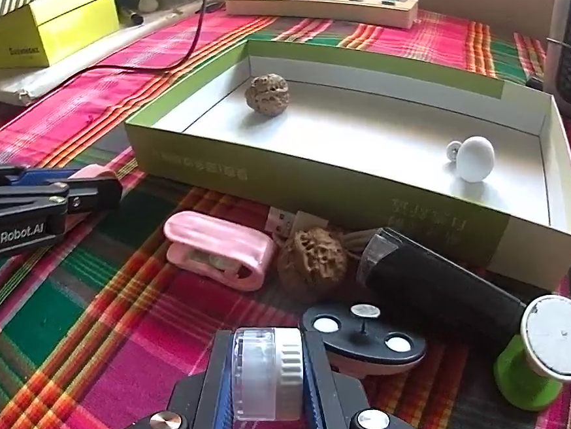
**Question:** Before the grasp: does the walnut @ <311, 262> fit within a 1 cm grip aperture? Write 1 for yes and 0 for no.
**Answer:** 0

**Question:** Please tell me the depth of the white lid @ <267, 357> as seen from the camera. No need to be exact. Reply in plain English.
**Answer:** Judging by eye, the white lid @ <267, 357> is 10 cm from the camera.

